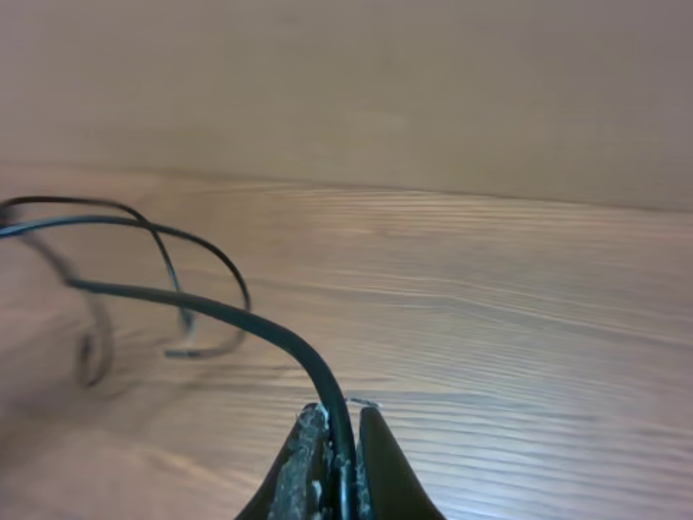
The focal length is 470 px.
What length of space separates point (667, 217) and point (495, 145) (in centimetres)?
21.5

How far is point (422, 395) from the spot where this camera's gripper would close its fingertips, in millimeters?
390

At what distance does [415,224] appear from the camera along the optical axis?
1.928 feet

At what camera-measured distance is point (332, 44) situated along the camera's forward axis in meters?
0.48

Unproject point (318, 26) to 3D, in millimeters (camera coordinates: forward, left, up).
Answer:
(469, 28, 235)

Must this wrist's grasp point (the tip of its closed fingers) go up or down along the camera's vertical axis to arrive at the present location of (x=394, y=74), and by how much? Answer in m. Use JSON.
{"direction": "up", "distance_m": 0.229}

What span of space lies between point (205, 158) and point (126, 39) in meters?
0.18

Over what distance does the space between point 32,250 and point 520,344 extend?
2.243 feet

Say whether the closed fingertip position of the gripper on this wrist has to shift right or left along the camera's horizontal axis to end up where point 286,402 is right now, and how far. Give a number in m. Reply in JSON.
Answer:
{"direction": "left", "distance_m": 0.063}

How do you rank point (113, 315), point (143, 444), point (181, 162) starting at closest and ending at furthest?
1. point (143, 444)
2. point (113, 315)
3. point (181, 162)

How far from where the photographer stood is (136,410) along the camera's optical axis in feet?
1.68

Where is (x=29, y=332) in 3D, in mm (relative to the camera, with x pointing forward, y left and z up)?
(603, 407, -94)

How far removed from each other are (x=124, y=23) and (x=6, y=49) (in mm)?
208

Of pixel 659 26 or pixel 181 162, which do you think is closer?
pixel 659 26

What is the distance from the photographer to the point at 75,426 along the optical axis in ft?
1.69

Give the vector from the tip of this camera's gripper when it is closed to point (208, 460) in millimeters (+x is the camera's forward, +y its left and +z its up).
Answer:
(373, 138, -165)

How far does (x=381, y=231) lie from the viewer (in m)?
0.59

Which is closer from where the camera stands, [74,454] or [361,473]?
[361,473]

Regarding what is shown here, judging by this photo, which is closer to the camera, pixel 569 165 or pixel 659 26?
pixel 659 26

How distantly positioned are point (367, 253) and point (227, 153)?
25.4cm

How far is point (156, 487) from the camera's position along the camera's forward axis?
1.513 ft

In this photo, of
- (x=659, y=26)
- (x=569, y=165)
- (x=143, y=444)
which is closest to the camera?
(x=659, y=26)

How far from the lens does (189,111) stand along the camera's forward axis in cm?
61.2

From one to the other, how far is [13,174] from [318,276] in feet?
2.03

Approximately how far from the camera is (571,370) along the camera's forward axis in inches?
17.74

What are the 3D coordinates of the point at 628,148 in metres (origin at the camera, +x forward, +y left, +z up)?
(0.484, -0.297, 0.118)

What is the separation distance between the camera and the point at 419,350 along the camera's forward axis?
49.2cm
